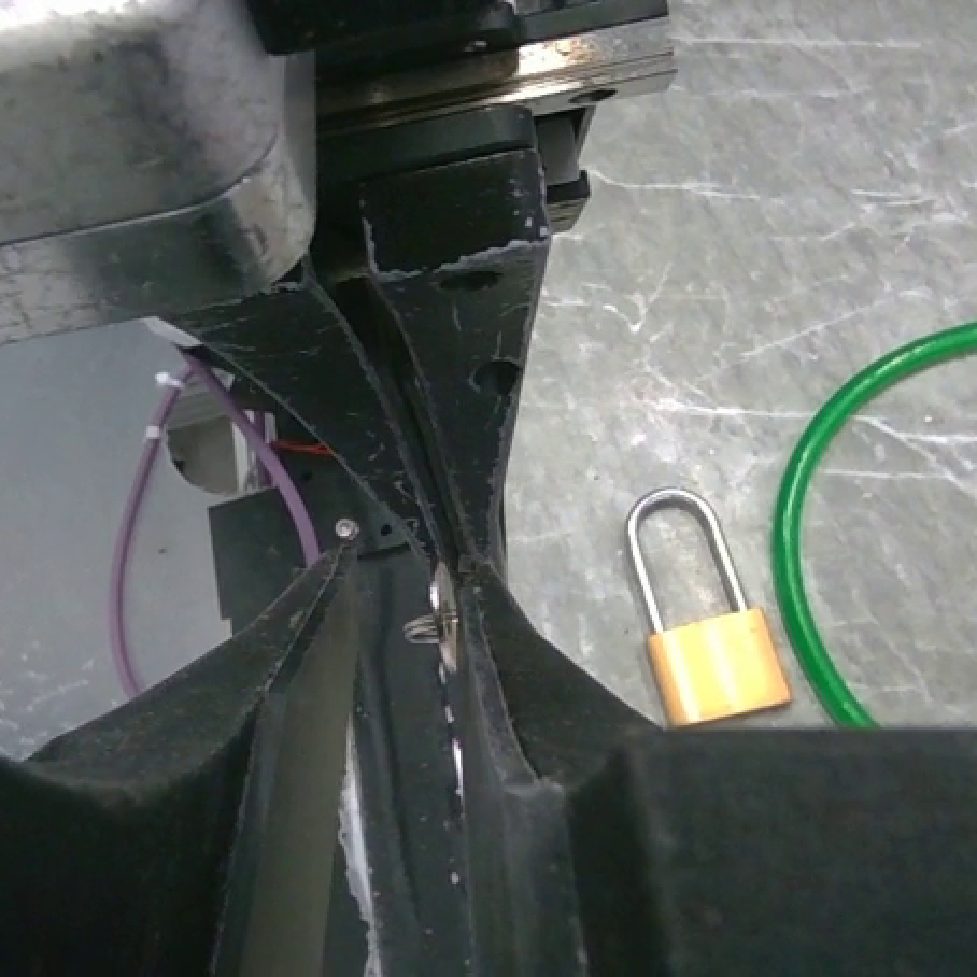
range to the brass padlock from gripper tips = 12.6 inches
